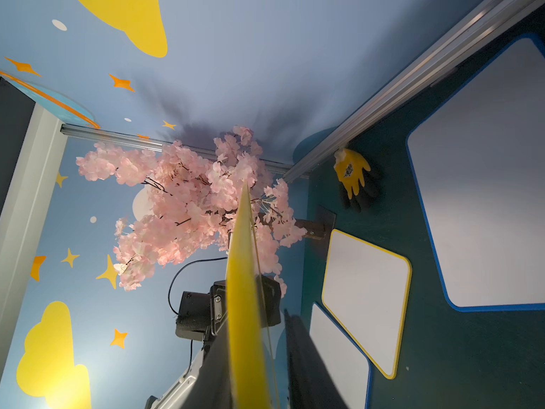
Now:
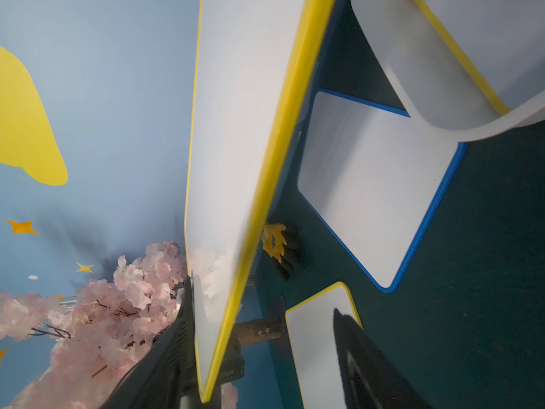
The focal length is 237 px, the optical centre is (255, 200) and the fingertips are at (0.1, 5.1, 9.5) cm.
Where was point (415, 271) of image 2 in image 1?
[499, 321]
